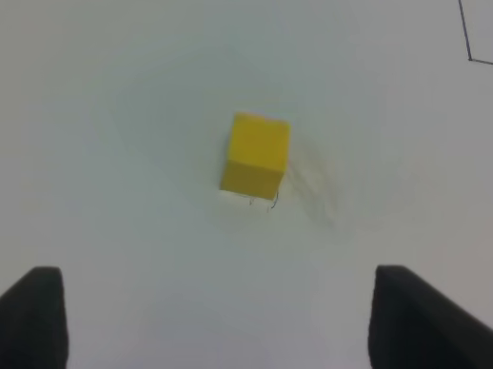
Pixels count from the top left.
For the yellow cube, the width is 3.7 cm.
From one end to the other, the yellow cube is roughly 5.4 cm.
